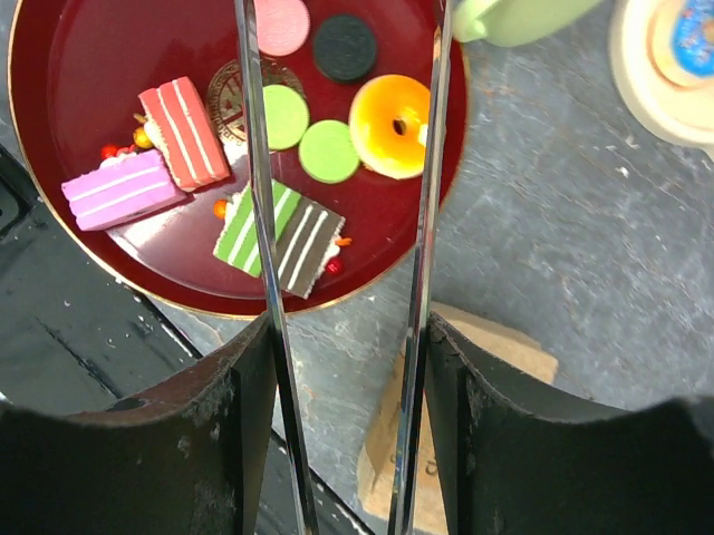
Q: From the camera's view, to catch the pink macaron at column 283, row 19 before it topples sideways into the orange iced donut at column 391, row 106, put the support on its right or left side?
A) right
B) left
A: A) right
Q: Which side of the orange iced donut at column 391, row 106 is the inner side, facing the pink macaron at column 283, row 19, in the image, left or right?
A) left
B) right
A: A) left
